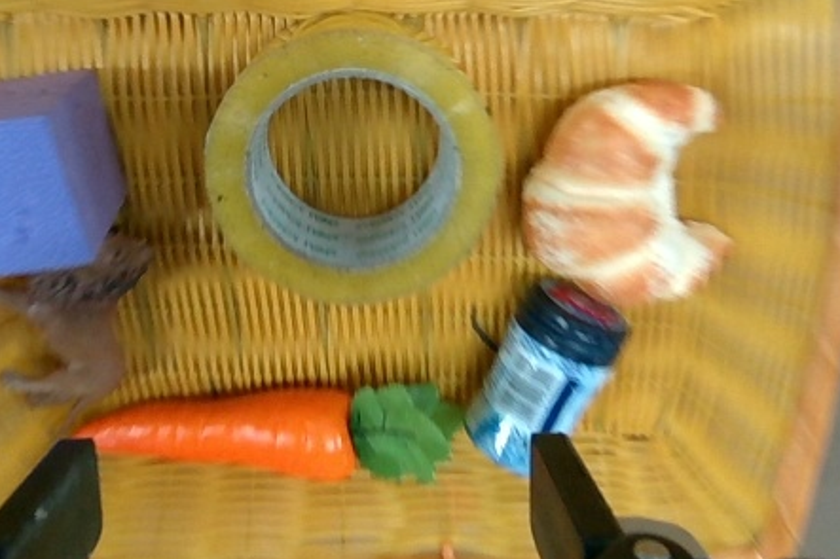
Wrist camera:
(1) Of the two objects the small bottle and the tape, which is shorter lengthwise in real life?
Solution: small bottle
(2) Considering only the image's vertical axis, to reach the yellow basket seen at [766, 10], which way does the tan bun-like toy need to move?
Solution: up
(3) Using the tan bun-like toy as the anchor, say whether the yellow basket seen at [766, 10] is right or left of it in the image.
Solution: right
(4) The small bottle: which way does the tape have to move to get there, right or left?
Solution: right
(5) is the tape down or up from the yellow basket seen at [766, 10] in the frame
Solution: down
